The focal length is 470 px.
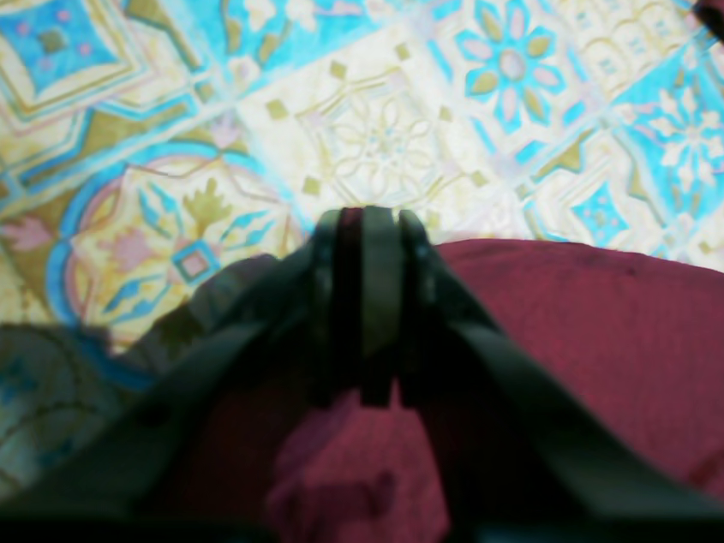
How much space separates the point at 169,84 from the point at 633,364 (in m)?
0.242

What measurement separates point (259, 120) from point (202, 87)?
0.076 feet

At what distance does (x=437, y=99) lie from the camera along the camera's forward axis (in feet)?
0.685

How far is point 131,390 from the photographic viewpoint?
0.497 feet

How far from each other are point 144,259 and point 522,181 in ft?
0.543

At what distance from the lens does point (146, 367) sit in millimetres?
154

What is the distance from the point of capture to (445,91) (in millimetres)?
211

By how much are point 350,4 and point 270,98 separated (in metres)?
0.060

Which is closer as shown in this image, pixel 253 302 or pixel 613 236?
pixel 253 302

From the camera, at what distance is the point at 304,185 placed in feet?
0.598

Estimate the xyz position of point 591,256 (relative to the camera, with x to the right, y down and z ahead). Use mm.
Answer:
(113, -7, 227)

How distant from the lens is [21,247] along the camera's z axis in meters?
0.147

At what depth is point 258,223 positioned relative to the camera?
174 millimetres

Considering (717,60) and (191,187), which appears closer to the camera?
(191,187)

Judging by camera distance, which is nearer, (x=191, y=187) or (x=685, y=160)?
(x=191, y=187)

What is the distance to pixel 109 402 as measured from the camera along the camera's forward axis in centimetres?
14.9

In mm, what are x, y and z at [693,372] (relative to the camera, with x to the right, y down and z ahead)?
(175, 53, 241)

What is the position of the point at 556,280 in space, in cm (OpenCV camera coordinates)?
(9.2, 0.4, 21.8)

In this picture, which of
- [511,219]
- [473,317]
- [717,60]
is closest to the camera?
[473,317]

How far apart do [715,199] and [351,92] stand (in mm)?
225

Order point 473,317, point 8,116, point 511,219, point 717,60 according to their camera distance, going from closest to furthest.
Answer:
point 473,317 < point 8,116 < point 511,219 < point 717,60

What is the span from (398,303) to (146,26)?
0.149 meters

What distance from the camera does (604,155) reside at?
0.785 ft
